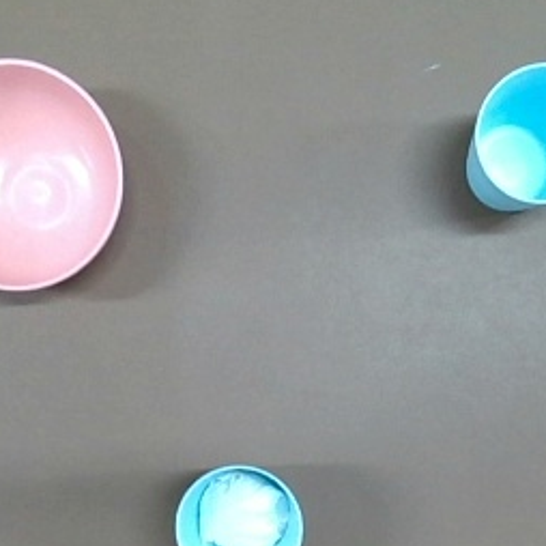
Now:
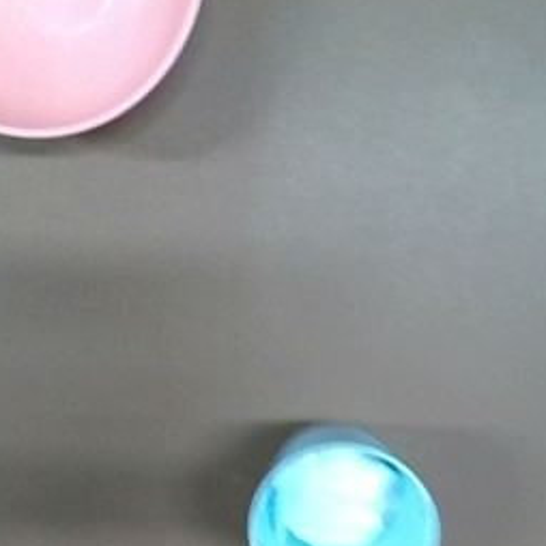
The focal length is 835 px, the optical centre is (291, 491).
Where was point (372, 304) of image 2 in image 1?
[261, 382]
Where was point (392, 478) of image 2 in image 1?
[278, 495]
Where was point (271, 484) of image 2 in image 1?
[194, 507]
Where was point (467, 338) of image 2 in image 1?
[330, 400]
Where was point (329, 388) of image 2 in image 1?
[238, 443]
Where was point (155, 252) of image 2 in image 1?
[111, 360]
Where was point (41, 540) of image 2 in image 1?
out of view
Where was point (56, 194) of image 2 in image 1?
[43, 328]
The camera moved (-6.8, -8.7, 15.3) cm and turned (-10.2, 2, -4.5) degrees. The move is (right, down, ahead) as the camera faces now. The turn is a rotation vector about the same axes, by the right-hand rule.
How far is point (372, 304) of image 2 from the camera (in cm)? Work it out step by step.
Same point in image 1: (261, 382)
Lens distortion: small
With the camera's turn undone = (261, 382) rotated by (10.2, -2, 4.5) degrees = (245, 222)
Shift in x = 245 − 372 = -127 px
Pixels from centre = 245 − 291 = -46 px
Depth = (focal length × move right − pixels from centre × move ahead) ÷ shift = (835 × (-6.8) − (-46) × 15.3) ÷ (-127) = (-5678 − (-703.8)) ÷ (-127) = -4974.2 ÷ (-127) = 39.2 cm
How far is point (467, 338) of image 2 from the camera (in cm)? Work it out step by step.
Same point in image 1: (330, 400)
Lens distortion: small
With the camera's turn undone = (330, 400) rotated by (10.2, -2, 4.5) degrees = (315, 248)
Shift in x = 315 − 467 = -152 px
Pixels from centre = 315 − 291 = 24 px
Depth = (focal length × move right − pixels from centre × move ahead) ÷ shift = (835 × (-6.8) − 24 × 15.3) ÷ (-152) = (-5678 − 367.2) ÷ (-152) = -6045.2 ÷ (-152) = 39.8 cm
